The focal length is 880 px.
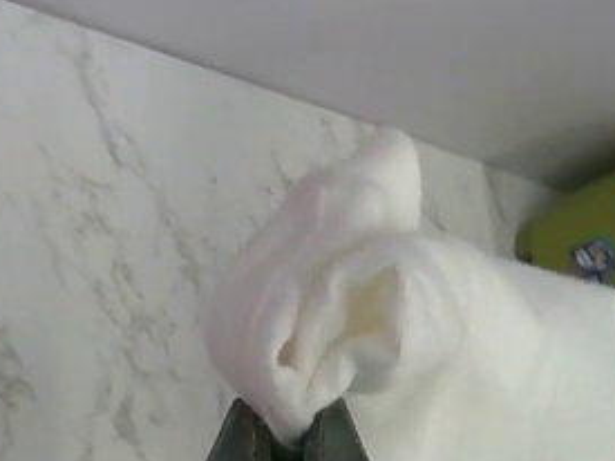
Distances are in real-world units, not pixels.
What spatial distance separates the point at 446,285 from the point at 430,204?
0.647m

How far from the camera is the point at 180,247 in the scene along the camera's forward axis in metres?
0.608

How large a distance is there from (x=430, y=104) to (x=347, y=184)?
2.019ft

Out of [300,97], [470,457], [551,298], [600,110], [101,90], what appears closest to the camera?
[470,457]

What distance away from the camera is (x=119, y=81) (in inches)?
24.48

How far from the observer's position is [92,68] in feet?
2.006

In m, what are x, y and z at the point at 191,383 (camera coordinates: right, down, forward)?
(-0.078, 0.102, 0.578)

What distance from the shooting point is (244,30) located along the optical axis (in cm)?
63.9

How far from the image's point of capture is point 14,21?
0.585 meters

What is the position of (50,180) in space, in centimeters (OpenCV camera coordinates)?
(-16.4, -3.1, 56.2)

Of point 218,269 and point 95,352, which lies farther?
point 218,269

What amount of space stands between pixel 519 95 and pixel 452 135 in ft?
0.268

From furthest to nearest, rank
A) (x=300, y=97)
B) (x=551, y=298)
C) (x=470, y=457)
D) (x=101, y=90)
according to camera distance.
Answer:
(x=300, y=97) > (x=101, y=90) > (x=551, y=298) > (x=470, y=457)

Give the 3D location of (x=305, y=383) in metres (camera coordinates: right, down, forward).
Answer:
(0.000, 0.023, 0.130)

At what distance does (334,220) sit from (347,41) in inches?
20.81

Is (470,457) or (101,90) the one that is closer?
(470,457)

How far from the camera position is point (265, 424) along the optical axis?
0.124m

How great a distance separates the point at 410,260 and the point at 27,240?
43.4 cm

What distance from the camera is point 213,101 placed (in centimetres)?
67.1

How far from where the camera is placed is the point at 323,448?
0.111m

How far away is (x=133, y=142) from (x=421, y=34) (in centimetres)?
22.4

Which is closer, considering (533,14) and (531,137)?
(533,14)

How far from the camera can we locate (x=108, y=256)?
570 mm
